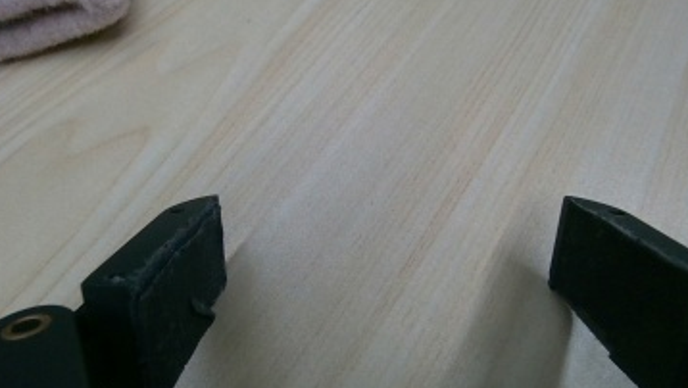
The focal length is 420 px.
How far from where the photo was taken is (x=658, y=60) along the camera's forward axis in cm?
13.5

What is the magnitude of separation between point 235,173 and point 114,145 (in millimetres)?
38

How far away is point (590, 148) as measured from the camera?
119 mm

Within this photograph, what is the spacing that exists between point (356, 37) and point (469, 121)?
4.9 cm

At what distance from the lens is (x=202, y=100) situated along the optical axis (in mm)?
128

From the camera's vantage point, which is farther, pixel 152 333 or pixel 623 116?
pixel 623 116

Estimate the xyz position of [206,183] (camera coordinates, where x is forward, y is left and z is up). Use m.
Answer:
(0.115, 0.038, 0.003)

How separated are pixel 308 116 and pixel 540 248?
2.92 inches

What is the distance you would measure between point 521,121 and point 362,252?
63 mm

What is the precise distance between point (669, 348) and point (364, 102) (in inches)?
3.69

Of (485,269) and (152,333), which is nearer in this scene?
(152,333)

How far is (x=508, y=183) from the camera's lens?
11.4 cm

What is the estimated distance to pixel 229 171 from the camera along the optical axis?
4.59 inches

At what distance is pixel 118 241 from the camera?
10.7cm

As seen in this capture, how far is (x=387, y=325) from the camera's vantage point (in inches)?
3.81

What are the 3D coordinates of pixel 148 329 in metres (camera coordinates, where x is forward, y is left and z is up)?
(0.061, 0.029, -0.020)

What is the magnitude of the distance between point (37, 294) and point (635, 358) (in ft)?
0.418

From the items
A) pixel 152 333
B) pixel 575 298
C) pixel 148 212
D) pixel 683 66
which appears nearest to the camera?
pixel 152 333

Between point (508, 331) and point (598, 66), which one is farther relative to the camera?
point (598, 66)

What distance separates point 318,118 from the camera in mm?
125

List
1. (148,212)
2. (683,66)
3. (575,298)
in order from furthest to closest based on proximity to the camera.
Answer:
(683,66) → (148,212) → (575,298)

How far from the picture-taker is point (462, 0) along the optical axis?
0.148 m

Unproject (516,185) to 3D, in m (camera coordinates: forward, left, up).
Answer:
(0.114, -0.047, 0.002)
